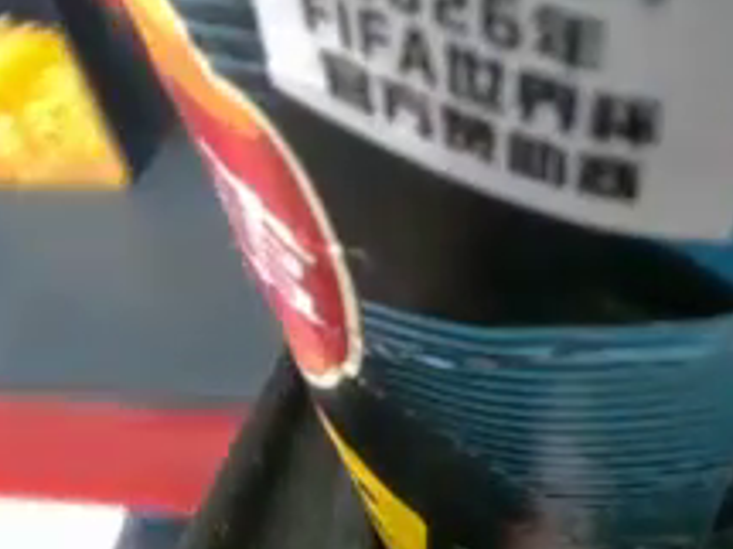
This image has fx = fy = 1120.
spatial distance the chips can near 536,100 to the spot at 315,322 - 0.024 metres
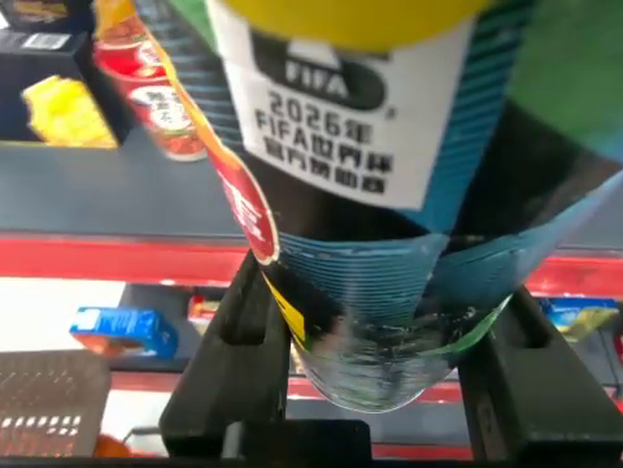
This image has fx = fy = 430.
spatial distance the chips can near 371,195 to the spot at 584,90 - 0.022 metres
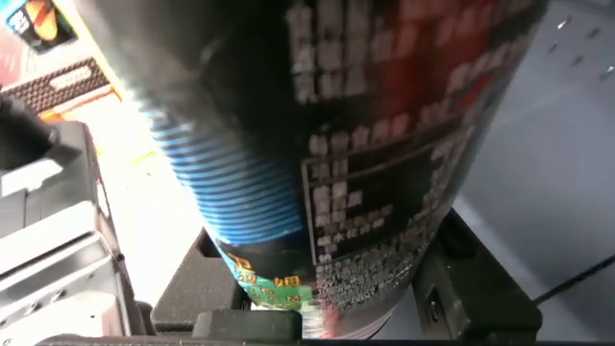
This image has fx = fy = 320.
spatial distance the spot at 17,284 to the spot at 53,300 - 0.048 metres
